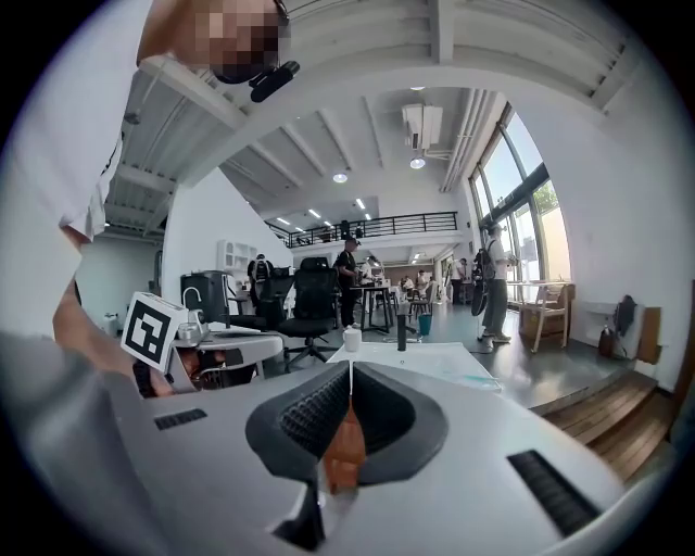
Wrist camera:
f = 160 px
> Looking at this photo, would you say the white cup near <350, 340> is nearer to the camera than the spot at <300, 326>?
Yes
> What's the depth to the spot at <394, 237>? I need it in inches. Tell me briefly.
Measured from the camera, the spot at <394, 237> is 271 in away.
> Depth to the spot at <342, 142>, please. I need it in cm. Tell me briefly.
The spot at <342, 142> is at a depth of 536 cm.
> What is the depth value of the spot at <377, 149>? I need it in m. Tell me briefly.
Measured from the camera, the spot at <377, 149> is 5.83 m away.
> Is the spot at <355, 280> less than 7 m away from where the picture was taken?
Yes
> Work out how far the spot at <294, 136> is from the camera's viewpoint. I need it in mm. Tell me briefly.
From where the picture was taken, the spot at <294, 136> is about 4779 mm away.
